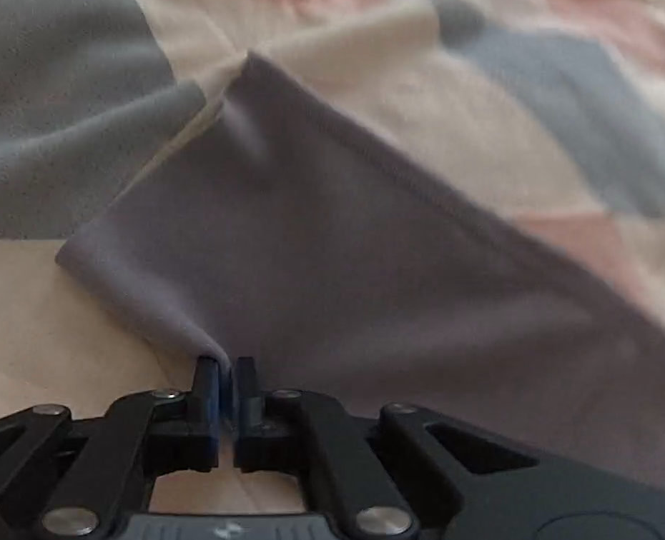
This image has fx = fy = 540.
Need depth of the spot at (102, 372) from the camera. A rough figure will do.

I'd estimate 0.16 m.

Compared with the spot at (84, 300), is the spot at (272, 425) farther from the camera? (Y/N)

N

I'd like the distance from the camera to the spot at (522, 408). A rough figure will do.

Roughly 0.18 m from the viewpoint.

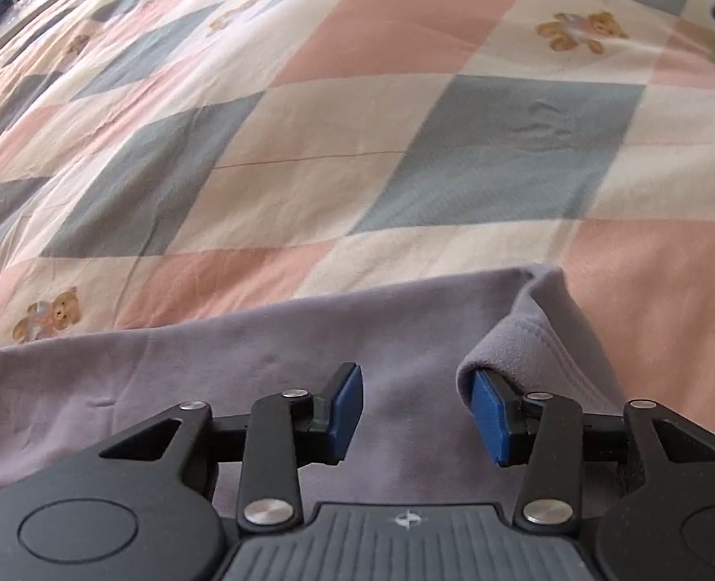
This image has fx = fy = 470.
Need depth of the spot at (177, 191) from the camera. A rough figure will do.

I'd estimate 0.33 m.

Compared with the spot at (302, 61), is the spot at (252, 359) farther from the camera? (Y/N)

N

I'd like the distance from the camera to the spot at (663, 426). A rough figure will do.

Roughly 0.08 m from the viewpoint.

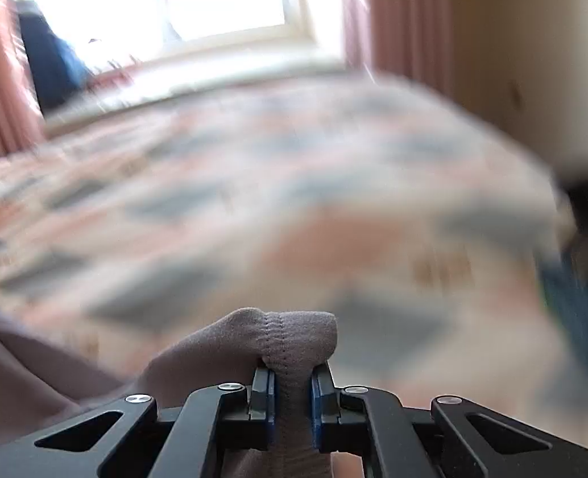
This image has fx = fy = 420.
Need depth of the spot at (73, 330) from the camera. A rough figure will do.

I'd estimate 0.51 m.

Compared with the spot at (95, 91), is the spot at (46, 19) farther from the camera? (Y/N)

N

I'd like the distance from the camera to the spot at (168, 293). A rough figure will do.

Roughly 0.55 m from the viewpoint.

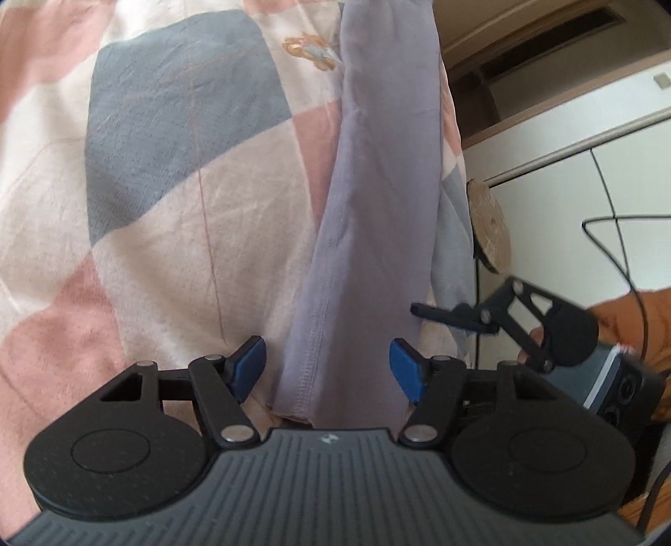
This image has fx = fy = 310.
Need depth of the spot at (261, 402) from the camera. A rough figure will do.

I'd estimate 0.14 m.

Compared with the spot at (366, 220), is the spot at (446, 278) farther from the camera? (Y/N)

Y

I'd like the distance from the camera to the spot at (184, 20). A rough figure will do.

Roughly 0.16 m from the viewpoint.

